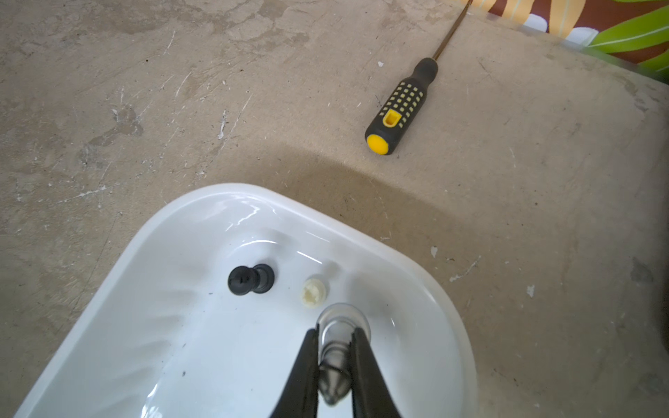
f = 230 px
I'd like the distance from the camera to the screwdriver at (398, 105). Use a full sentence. The depth of the screwdriver at (398, 105) is 176 millimetres.
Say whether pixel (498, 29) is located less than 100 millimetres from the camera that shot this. No.
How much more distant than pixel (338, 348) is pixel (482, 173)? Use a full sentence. From the camera, pixel (482, 173) is more distant than pixel (338, 348) by 110 millimetres.
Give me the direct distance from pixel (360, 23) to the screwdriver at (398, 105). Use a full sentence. Between pixel (360, 23) and the screwdriver at (398, 105), the distance is 118 millimetres.
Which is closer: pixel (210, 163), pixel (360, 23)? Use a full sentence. For pixel (210, 163) versus pixel (360, 23), closer to the camera is pixel (210, 163).
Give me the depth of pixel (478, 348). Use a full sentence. Pixel (478, 348) lies at roughly 157 millimetres from the camera.
